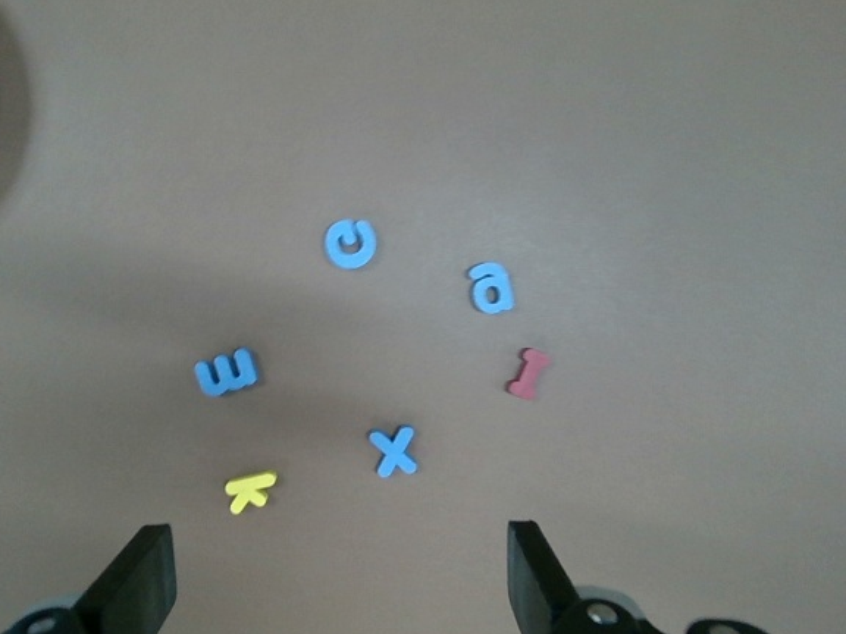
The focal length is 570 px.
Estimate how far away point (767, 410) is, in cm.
37.6
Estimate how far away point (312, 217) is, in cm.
36.6
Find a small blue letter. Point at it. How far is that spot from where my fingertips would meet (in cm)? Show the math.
Where the fingertips would meet: pixel (341, 532), depth: about 16.4 cm
Small blue letter: pixel (221, 380), depth: about 36.7 cm
Ahead = object depth - fingertip depth = 36.7 - 16.4 = 20.3 cm
Right of the fingertips: about -9.1 cm
Down from the fingertips: about -2.4 cm
Distance = sqrt(ahead^2 + right^2 + down^2) = sqrt(20.3^2 + (-9.1)^2 + (-2.4)^2) = 22.4 cm
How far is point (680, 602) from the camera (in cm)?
38.8
